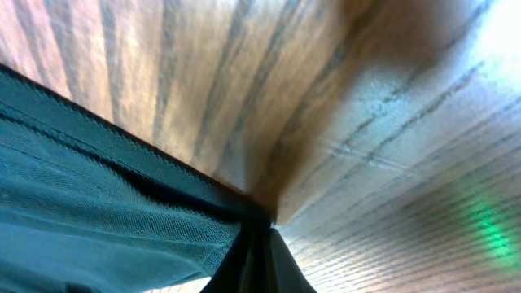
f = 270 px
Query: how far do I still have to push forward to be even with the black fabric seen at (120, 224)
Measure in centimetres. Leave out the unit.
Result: 1.7
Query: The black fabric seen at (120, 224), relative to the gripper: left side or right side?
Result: left
